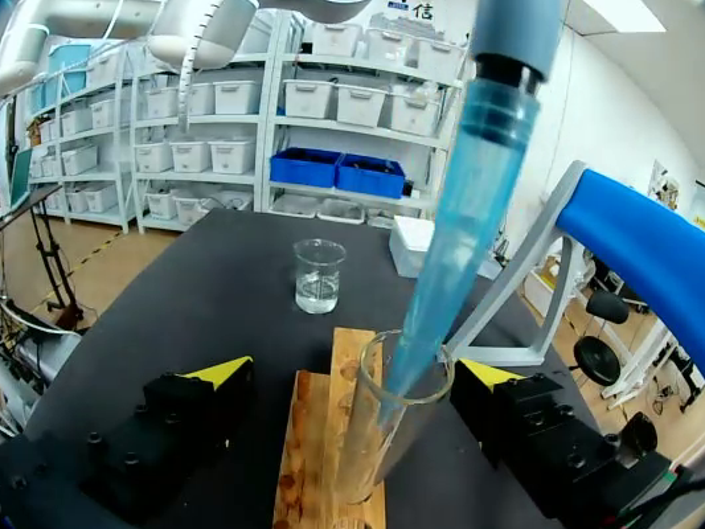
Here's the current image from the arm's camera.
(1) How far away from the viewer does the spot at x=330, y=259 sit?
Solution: 0.367 meters
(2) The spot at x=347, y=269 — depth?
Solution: 0.483 meters
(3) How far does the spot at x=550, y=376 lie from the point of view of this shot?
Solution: 0.301 meters
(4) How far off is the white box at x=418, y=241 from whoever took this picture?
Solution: 0.468 meters
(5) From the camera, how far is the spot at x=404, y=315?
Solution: 0.395 meters
